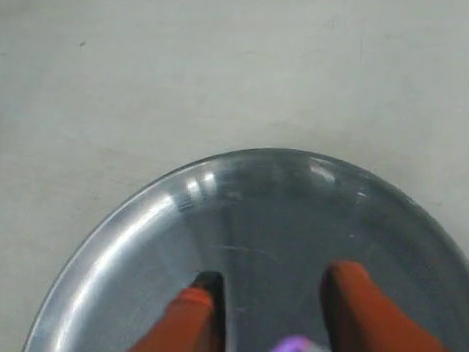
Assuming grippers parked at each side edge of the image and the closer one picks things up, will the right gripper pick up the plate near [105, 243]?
No

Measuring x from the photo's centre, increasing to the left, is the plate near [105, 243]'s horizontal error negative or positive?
Positive

